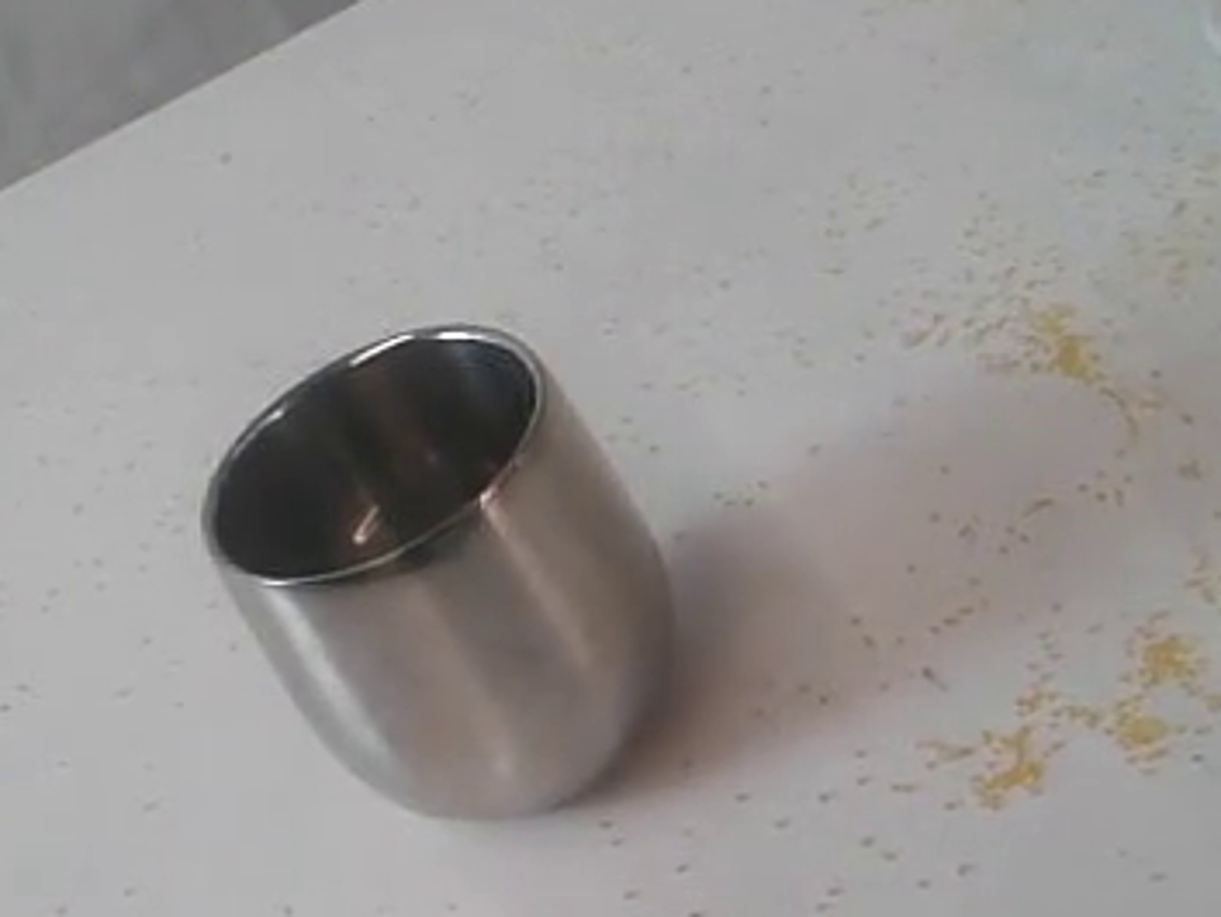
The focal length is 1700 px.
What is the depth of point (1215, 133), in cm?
40.5
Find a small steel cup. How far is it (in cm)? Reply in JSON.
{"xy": [427, 538], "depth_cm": 27.6}
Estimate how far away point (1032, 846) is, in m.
0.283
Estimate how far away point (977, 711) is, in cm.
30.8
